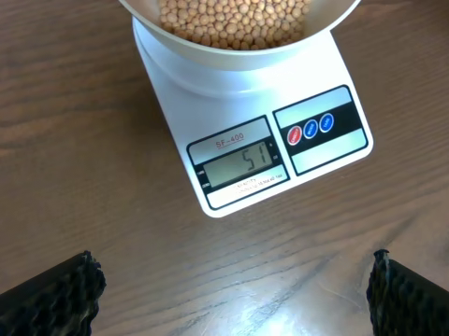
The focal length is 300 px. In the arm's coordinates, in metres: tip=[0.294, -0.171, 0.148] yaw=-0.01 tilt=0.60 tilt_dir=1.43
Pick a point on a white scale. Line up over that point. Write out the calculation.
White scale: pixel (267, 124)
Where the gripper would land: (219, 234)
Error right in the image ≈ 0.036 m
Error up in the image ≈ 0.088 m
Image right, in the arm's axes = (cos(yaw), sin(yaw)) = (cos(-0.01), sin(-0.01)) = (1.000, -0.010)
Image up, in the arm's axes = (-sin(yaw), cos(yaw)) = (0.010, 1.000)
Move = error right × image right + error up × image up = 0.036 × (1.000, -0.010) + 0.088 × (0.010, 1.000) = (0.037, 0.088) m
New position = tip + move = (0.294, -0.171) + (0.037, 0.088) = (0.331, -0.083) m
Length of the move = √(0.037² + 0.088²) = 0.095 m
Lined up before the move (within 0.02 m)? 0.095 ≥ 0.02, so no
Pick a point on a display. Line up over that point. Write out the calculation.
Display: pixel (249, 160)
Where the gripper would land: (219, 234)
Error right in the image ≈ 0.022 m
Error up in the image ≈ 0.060 m
Image right, in the arm's axes = (cos(yaw), sin(yaw)) = (cos(-0.01), sin(-0.01)) = (1.000, -0.010)
Image up, in the arm's axes = (-sin(yaw), cos(yaw)) = (0.010, 1.000)
Move = error right × image right + error up × image up = 0.022 × (1.000, -0.010) + 0.060 × (0.010, 1.000) = (0.023, 0.060) m
New position = tip + move = (0.294, -0.171) + (0.023, 0.060) = (0.317, -0.111) m
Length of the move = √(0.023² + 0.060²) = 0.064 m
Lined up before the move (within 0.02 m)? 0.064 ≥ 0.02, so no
